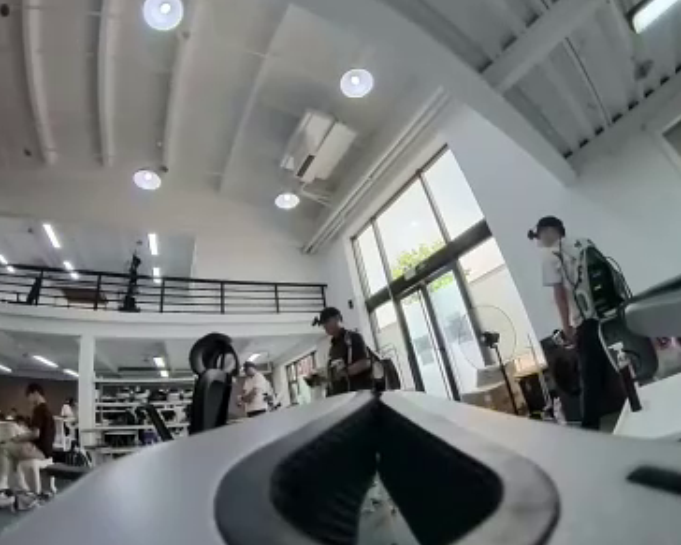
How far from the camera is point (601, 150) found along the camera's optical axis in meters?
2.251

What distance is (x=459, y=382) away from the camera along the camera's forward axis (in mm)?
4349

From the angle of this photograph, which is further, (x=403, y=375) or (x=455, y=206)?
(x=403, y=375)

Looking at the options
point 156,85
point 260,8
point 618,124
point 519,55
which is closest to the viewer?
point 519,55

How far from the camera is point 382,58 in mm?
4220

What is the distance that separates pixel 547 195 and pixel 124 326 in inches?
281.64

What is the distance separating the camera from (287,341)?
6.934 m

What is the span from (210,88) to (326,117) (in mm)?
2301

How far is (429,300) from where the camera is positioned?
199.92 inches

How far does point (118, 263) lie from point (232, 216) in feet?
9.414

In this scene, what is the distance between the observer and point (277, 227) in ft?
24.734

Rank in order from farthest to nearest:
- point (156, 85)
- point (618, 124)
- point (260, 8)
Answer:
point (156, 85) → point (260, 8) → point (618, 124)

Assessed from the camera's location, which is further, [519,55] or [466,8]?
[519,55]

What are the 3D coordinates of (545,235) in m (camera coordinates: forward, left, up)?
(1.790, -1.549, 0.275)

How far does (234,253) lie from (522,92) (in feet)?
21.220

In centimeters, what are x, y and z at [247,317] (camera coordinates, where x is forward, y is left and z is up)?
(605.3, 202.2, -98.2)

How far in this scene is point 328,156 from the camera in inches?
215.27

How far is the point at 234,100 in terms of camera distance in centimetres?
484.2

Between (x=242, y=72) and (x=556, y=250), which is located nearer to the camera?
(x=556, y=250)

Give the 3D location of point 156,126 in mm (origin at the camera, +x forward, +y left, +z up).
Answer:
(4970, 3901, 2946)

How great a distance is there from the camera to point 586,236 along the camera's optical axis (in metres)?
2.469

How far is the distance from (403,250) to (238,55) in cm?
487.4

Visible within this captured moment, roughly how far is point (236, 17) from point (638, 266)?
647.1 centimetres
